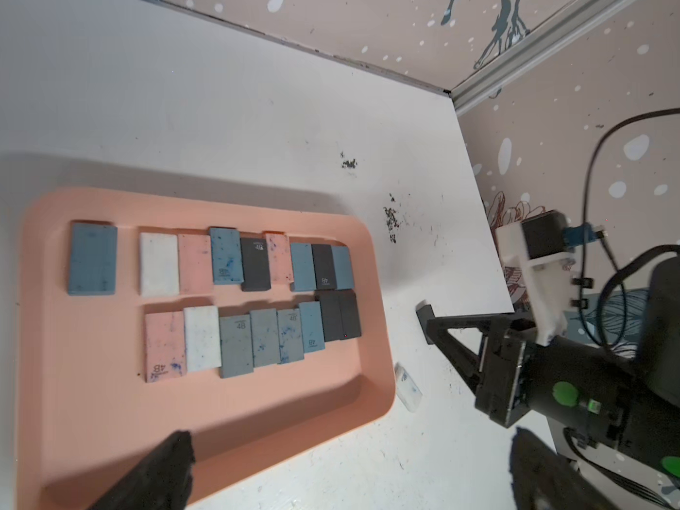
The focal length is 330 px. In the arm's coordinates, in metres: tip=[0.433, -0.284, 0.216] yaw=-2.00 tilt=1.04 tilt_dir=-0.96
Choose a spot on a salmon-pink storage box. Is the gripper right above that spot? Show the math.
Salmon-pink storage box: pixel (93, 418)
Spot straight below the gripper: (172, 415)
Gap right in the image ≈ -0.046 m
Gap up in the image ≈ 0.000 m
Image right, in the arm's axes = (cos(yaw), sin(yaw)) = (cos(-2.00), sin(-2.00)) = (-0.416, -0.909)
Image up, in the arm's axes = (-sin(yaw), cos(yaw)) = (0.909, -0.416)
Move = gap right · image right + gap up · image up = -0.046 · (-0.416, -0.909) + 0.000 · (0.909, -0.416) = (0.019, 0.042) m
New position = tip + move = (0.433, -0.284) + (0.019, 0.042) = (0.452, -0.242) m
Distance to move = √(0.019² + 0.042²) = 0.046 m
Lined up (within 0.02 m)? 0.046 ≥ 0.02, so no
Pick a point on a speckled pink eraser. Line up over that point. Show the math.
Speckled pink eraser: pixel (164, 335)
Spot straight below the gripper: (172, 415)
Gap right in the image ≈ -0.016 m
Gap up in the image ≈ 0.050 m
Image right, in the arm's axes = (cos(yaw), sin(yaw)) = (cos(-2.00), sin(-2.00)) = (-0.416, -0.909)
Image up, in the arm's axes = (-sin(yaw), cos(yaw)) = (0.909, -0.416)
Move = gap right · image right + gap up · image up = -0.016 · (-0.416, -0.909) + 0.050 · (0.909, -0.416) = (0.052, -0.006) m
New position = tip + move = (0.433, -0.284) + (0.052, -0.006) = (0.485, -0.290) m
Distance to move = √(0.052² + (-0.006)²) = 0.052 m
Already lined up (within 0.02 m)? 0.052 ≥ 0.02, so no
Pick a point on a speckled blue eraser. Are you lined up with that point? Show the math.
Speckled blue eraser: pixel (93, 244)
Spot straight below the gripper: (172, 415)
Gap right in the image ≈ -0.069 m
Gap up in the image ≈ 0.101 m
Image right, in the arm's axes = (cos(yaw), sin(yaw)) = (cos(-2.00), sin(-2.00)) = (-0.416, -0.909)
Image up, in the arm's axes = (-sin(yaw), cos(yaw)) = (0.909, -0.416)
Move = gap right · image right + gap up · image up = -0.069 · (-0.416, -0.909) + 0.101 · (0.909, -0.416) = (0.121, 0.021) m
New position = tip + move = (0.433, -0.284) + (0.121, 0.021) = (0.554, -0.263) m
Distance to move = √(0.121² + 0.021²) = 0.123 m
Lined up (within 0.02 m)? 0.123 ≥ 0.02, so no
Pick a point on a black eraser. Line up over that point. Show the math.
Black eraser: pixel (255, 260)
Spot straight below the gripper: (172, 415)
Gap right in the image ≈ 0.044 m
Gap up in the image ≈ 0.117 m
Image right, in the arm's axes = (cos(yaw), sin(yaw)) = (cos(-2.00), sin(-2.00)) = (-0.416, -0.909)
Image up, in the arm's axes = (-sin(yaw), cos(yaw)) = (0.909, -0.416)
Move = gap right · image right + gap up · image up = 0.044 · (-0.416, -0.909) + 0.117 · (0.909, -0.416) = (0.088, -0.089) m
New position = tip + move = (0.433, -0.284) + (0.088, -0.089) = (0.521, -0.373) m
Distance to move = √(0.088² + (-0.089)²) = 0.125 m
Already lined up (within 0.02 m)? 0.125 ≥ 0.02, so no
